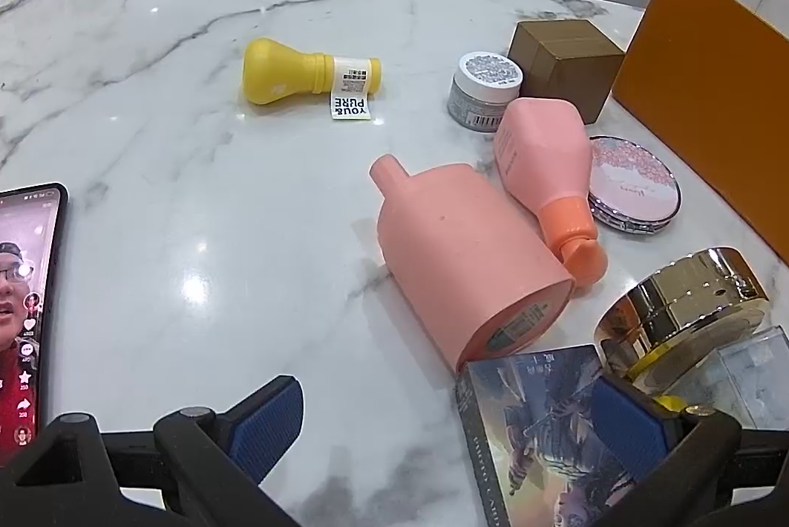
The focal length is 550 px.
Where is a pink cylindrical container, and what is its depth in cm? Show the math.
Location: (466, 260)
Edge pixels: (399, 287), (514, 209)
Apparent span = sqrt((514 - 399)^2 + (287 - 209)^2) = 139 px
Real span: about 5.5 cm
Depth = focal length * real span / apparent span = 550 * 5.5 / 139 = 21.8 cm
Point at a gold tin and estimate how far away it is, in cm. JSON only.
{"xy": [705, 300], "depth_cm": 18.7}
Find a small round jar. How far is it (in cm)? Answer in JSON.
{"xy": [487, 79], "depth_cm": 30.7}
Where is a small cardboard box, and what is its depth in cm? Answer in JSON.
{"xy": [565, 59], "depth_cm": 29.5}
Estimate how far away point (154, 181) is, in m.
0.26
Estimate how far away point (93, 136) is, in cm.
27.1
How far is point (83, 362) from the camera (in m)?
0.19
